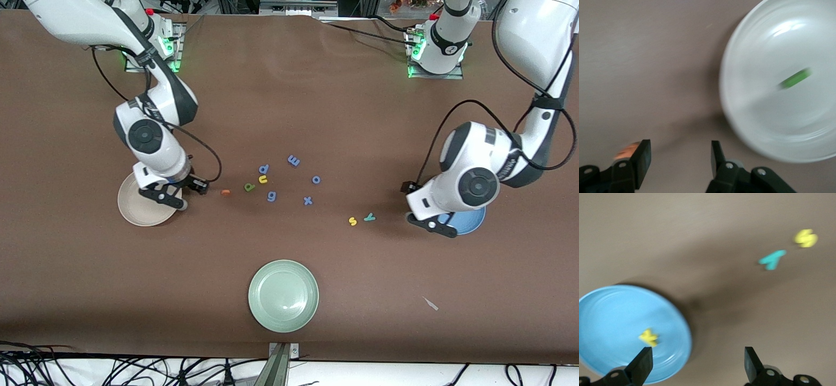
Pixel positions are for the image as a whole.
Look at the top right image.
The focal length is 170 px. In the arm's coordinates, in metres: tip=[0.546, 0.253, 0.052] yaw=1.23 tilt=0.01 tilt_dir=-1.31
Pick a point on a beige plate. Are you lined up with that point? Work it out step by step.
Beige plate: pixel (750, 113)
Spot straight below the gripper: (684, 127)
Gap right in the picture ≈ 0.082 m
Gap up in the picture ≈ 0.020 m
Picture right, in the arm's axes = (cos(yaw), sin(yaw)) = (cos(1.23), sin(1.23)) = (0.334, 0.942)
Picture up, in the arm's axes = (-sin(yaw), cos(yaw)) = (-0.942, 0.334)
Move = gap right × picture right + gap up × picture up = 0.082 × (0.334, 0.942) + 0.020 × (-0.942, 0.334) = (0.009, 0.084) m
New position = tip + move = (0.546, 0.253) + (0.009, 0.084) = (0.555, 0.337) m
Length of the move = √(0.009² + 0.084²) = 0.084 m
Lined up (within 0.02 m)? 0.084 ≥ 0.02, so no
